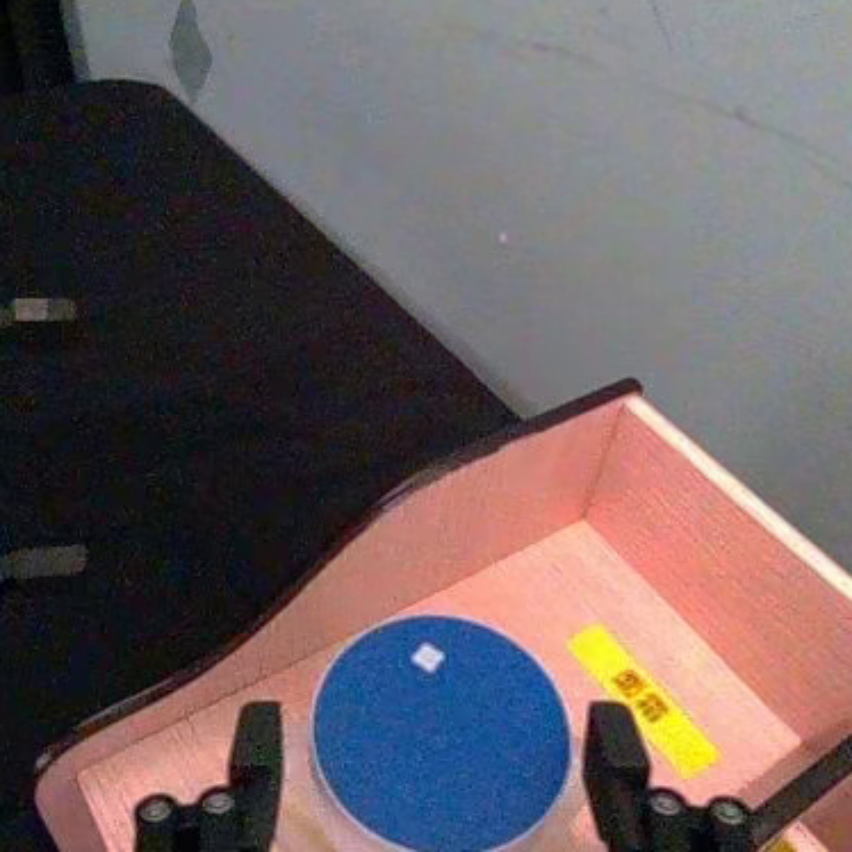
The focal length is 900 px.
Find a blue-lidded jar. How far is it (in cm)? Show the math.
Pixel: (436, 741)
Edges: (310, 756), (570, 756)
Apparent span = 570 − 310 = 260 px
True span ≈ 5.0 cm
Distance = focal length × true span / apparent span = 900 × 5.0 / 260 = 17.3 cm
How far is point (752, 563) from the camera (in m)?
0.237
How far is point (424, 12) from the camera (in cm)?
41.0
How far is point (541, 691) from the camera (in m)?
0.181
